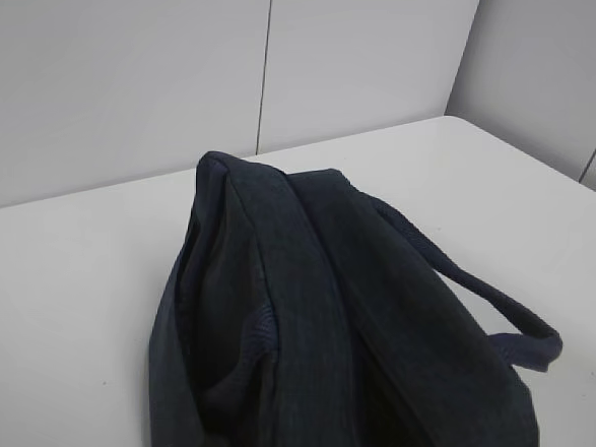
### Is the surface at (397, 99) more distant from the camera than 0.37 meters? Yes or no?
Yes.

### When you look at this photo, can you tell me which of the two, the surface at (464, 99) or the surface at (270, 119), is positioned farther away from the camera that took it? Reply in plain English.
The surface at (464, 99) is deeper.

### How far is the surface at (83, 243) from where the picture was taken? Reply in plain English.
Its depth is about 0.503 meters.

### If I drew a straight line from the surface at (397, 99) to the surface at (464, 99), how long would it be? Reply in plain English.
Just about 0.152 meters.

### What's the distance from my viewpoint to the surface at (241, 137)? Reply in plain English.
0.660 meters or so.

